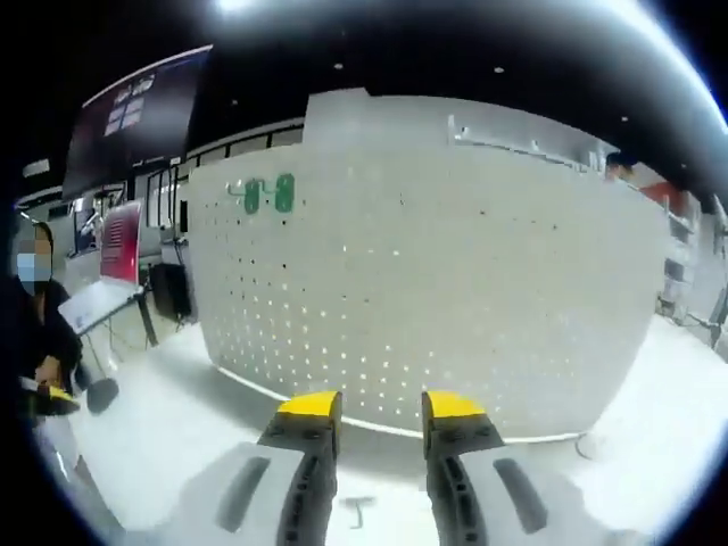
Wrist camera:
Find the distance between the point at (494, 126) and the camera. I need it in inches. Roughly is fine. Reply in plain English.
The z-distance from the camera to the point at (494, 126) is 82 in.
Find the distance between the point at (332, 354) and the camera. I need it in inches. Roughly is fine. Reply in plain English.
The z-distance from the camera to the point at (332, 354) is 11 in.
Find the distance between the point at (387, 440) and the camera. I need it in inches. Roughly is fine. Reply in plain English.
The z-distance from the camera to the point at (387, 440) is 11 in.
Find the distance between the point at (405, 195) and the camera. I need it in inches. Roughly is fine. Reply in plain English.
The z-distance from the camera to the point at (405, 195) is 8 in.
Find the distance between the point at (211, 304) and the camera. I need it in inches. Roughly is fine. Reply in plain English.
The z-distance from the camera to the point at (211, 304) is 13 in.
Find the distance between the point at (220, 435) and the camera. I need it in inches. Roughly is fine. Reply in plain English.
The z-distance from the camera to the point at (220, 435) is 9 in.
